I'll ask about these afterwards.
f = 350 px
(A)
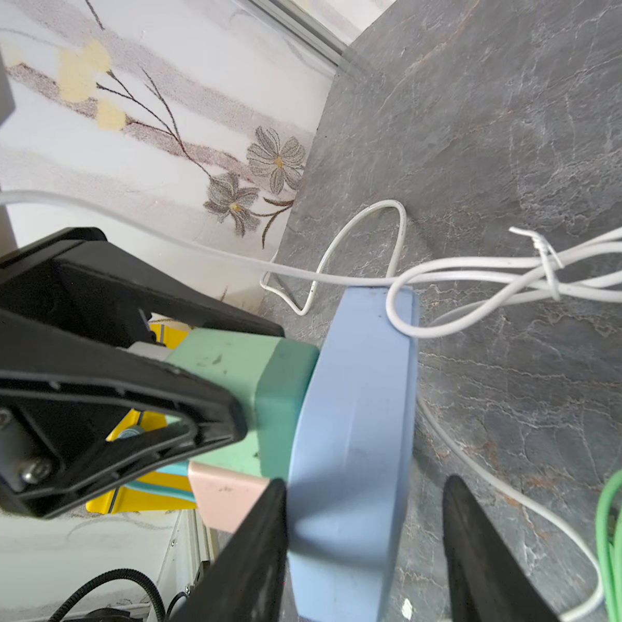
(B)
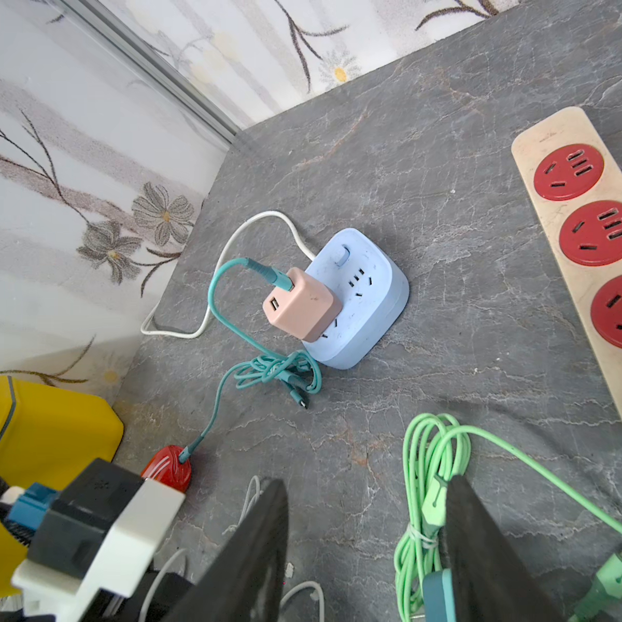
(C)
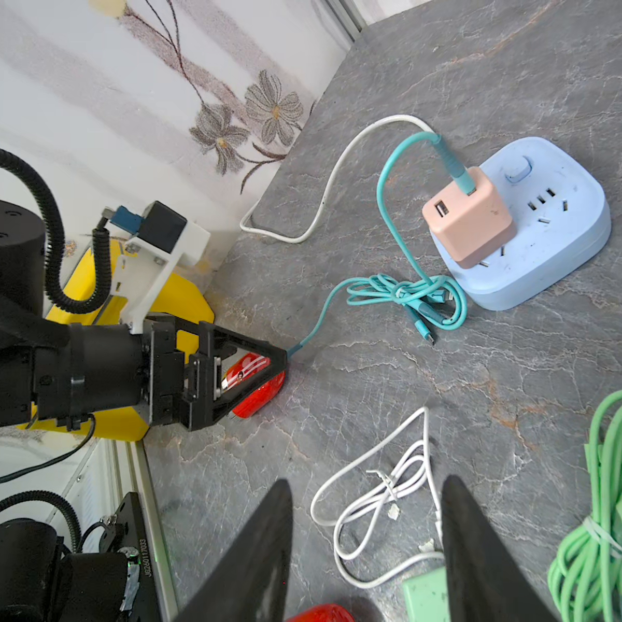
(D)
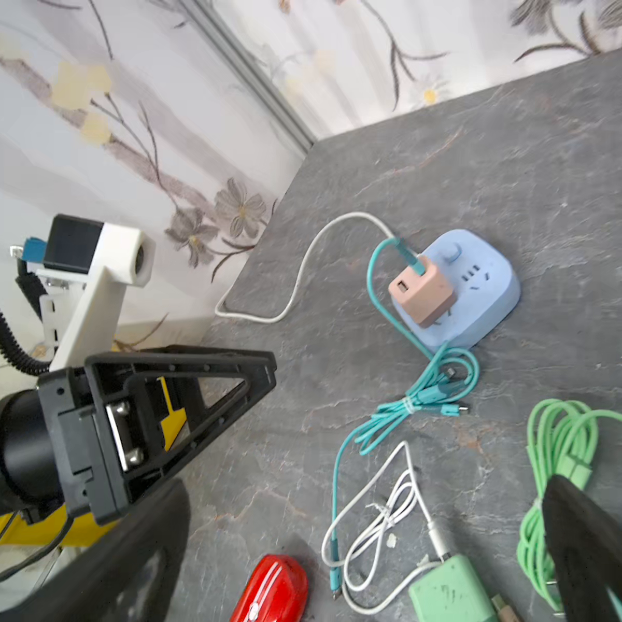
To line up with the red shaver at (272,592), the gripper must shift left.
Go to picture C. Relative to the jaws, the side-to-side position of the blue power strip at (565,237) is 11.6 cm right.
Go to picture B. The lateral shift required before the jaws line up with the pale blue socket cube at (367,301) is 0.5 cm right.
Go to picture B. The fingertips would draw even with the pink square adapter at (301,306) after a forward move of 16.5 cm.
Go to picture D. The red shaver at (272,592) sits 27.2 cm from the camera.
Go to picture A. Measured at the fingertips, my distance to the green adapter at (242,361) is 4.9 cm.
